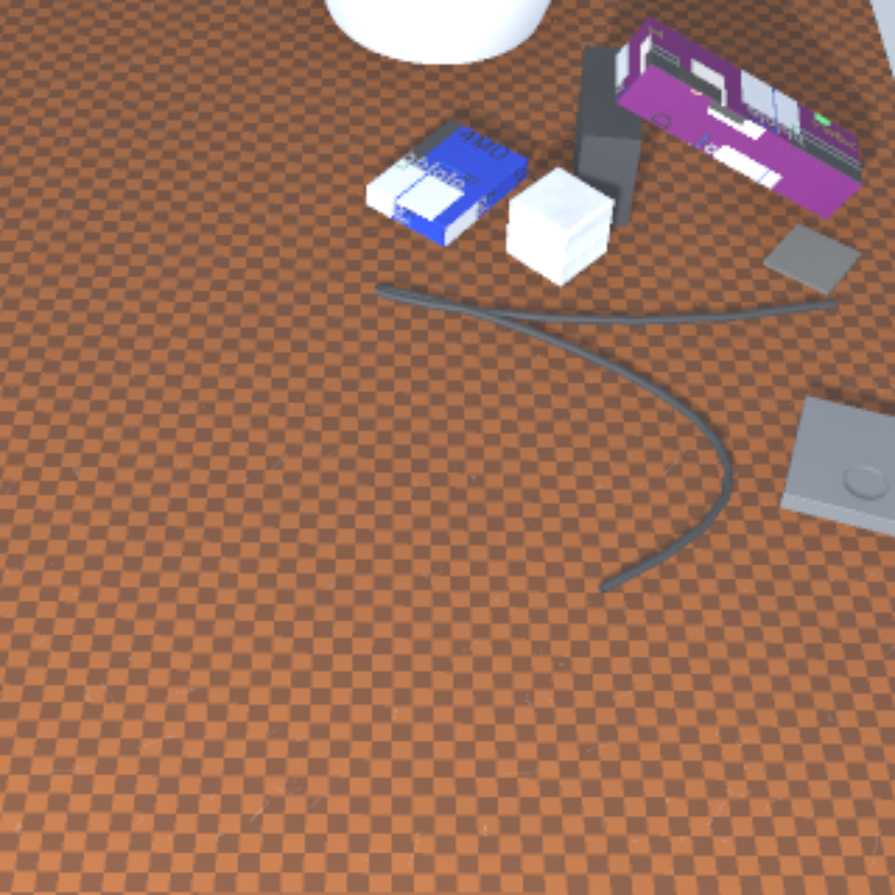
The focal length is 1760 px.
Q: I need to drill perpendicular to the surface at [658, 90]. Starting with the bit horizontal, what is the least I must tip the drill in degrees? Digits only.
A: 1
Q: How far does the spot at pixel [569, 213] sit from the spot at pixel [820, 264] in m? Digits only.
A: 0.180
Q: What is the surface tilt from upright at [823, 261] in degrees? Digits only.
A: 90
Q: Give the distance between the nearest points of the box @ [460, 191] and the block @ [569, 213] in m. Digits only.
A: 0.034
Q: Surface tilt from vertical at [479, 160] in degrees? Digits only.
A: 90
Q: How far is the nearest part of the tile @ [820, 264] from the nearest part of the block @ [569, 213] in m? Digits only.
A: 0.105
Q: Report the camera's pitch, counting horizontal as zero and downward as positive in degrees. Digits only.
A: 49
